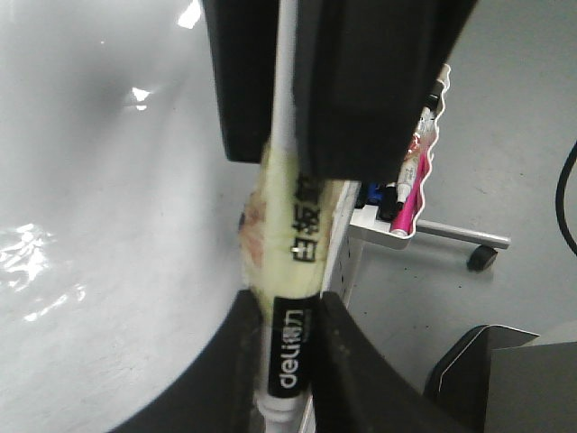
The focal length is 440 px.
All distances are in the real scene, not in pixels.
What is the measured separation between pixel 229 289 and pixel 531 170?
1.33m

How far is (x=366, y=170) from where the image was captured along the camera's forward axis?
0.09m

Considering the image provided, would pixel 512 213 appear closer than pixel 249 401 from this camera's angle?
No

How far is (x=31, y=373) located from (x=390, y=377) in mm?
117

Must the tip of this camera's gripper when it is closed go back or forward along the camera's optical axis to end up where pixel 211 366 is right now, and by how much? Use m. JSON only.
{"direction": "back", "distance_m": 0.038}

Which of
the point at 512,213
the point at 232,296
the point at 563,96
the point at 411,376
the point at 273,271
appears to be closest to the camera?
the point at 273,271

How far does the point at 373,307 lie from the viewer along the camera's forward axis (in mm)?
1097

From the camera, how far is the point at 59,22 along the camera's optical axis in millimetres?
165

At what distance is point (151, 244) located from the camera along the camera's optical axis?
0.551ft

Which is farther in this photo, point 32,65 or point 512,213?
point 512,213

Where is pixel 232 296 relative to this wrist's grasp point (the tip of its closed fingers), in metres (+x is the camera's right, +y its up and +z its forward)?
(-0.023, -0.008, 0.070)

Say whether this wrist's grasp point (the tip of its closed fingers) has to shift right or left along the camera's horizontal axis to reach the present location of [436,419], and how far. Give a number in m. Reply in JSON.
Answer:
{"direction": "right", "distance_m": 0.022}

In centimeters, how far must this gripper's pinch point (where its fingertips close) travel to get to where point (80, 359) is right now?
7.7

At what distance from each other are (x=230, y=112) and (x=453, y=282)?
1134mm

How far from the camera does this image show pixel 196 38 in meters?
0.20

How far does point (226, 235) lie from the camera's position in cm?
18.9

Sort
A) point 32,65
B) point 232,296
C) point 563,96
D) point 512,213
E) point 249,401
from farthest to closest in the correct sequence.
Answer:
point 563,96 > point 512,213 > point 232,296 > point 32,65 > point 249,401

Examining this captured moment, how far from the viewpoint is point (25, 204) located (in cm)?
14.8

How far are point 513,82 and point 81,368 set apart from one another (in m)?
1.56

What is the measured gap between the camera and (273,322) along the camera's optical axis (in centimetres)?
9.9

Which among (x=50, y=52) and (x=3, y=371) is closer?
(x=3, y=371)

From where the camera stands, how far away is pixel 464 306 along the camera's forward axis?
111.0cm

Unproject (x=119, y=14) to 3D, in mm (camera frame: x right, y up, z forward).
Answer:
(-67, 72, 176)

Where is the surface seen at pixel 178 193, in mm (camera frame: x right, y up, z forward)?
(-44, 2, 178)

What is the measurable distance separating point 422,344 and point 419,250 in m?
0.23

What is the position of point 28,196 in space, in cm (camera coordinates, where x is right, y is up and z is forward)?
(-8.6, 0.1, 14.9)

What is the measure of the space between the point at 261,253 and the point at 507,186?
1339 millimetres
